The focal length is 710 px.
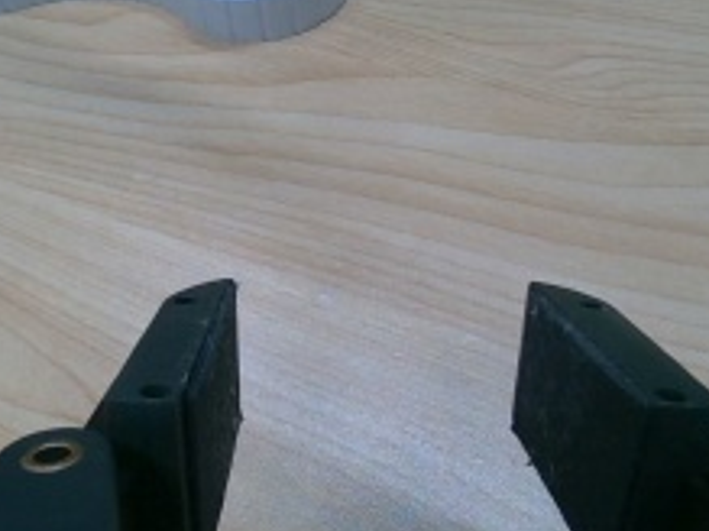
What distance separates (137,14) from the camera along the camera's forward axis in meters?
0.245

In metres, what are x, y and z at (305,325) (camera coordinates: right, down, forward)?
(-0.011, 0.013, 0.154)

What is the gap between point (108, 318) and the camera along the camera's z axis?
0.158 meters

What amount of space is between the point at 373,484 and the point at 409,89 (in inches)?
4.79

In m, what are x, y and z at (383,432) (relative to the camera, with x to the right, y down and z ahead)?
(0.006, 0.033, 0.136)

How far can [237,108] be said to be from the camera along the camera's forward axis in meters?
0.207

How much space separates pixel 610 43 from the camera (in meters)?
0.218

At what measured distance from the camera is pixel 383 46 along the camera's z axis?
22.3cm

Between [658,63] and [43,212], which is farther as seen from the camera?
[658,63]

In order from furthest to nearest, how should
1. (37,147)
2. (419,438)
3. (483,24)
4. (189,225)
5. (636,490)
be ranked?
1. (483,24)
2. (37,147)
3. (189,225)
4. (419,438)
5. (636,490)

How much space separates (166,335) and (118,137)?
13.1 centimetres

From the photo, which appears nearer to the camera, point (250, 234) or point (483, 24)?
point (250, 234)

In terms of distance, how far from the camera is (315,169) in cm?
18.8

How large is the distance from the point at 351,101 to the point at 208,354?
135 mm

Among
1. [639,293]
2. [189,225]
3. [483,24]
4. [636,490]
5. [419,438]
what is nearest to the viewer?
[636,490]

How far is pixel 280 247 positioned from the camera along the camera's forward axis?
6.68 inches

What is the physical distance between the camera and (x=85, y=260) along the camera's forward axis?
0.170 meters

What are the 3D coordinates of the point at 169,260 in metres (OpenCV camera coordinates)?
(-0.045, -0.001, 0.169)

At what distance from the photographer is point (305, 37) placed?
0.752 feet

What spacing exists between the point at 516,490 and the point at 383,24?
0.159m

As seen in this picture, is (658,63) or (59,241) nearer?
(59,241)
